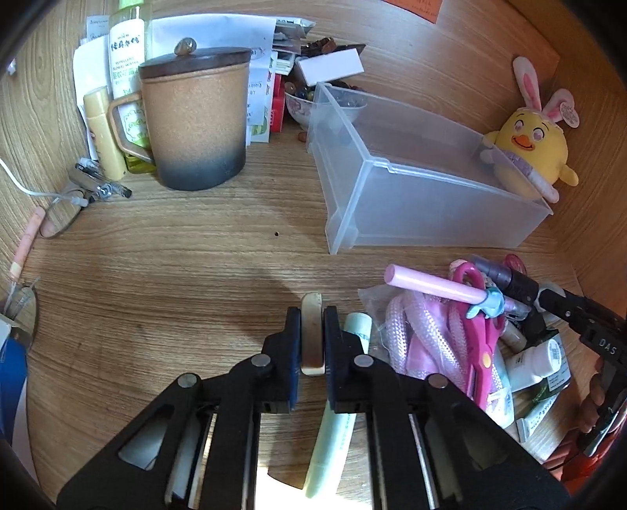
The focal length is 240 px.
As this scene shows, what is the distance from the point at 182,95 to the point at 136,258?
0.379ft

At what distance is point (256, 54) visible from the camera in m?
0.159

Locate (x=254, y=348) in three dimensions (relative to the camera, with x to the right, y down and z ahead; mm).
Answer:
(-32, 51, 121)

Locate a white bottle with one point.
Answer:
(535, 363)

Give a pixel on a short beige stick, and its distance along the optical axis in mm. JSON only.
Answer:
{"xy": [312, 330], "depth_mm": 102}

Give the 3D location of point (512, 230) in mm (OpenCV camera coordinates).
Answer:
(209, -24, 188)

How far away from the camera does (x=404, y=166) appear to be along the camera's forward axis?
116mm

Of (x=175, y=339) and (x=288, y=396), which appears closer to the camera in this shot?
(x=288, y=396)

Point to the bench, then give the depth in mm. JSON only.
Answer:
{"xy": [176, 267], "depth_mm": 141}

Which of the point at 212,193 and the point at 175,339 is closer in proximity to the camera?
the point at 175,339

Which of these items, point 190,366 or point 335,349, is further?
point 190,366

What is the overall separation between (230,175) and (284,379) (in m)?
0.175

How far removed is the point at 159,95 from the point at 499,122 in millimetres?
545

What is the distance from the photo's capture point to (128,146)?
5.96 inches

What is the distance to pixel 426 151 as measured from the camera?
27.6 centimetres

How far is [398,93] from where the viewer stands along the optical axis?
0.300m

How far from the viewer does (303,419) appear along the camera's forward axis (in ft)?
0.334

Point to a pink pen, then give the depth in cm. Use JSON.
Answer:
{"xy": [431, 286], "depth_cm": 10.3}

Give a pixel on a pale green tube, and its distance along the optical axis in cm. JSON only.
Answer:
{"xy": [334, 443], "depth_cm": 8.4}

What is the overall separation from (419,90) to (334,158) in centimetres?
28.1

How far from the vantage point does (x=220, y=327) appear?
0.125 meters

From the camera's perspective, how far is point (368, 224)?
0.153 meters
